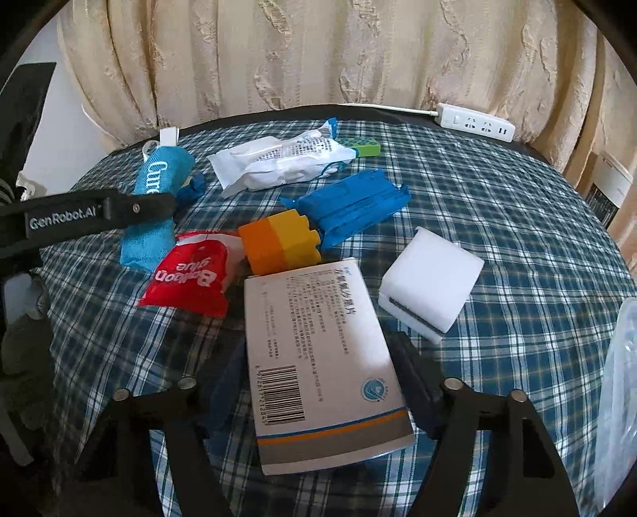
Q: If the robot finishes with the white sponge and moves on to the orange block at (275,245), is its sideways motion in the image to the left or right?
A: Left.
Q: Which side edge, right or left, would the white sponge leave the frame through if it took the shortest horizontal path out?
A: Right.
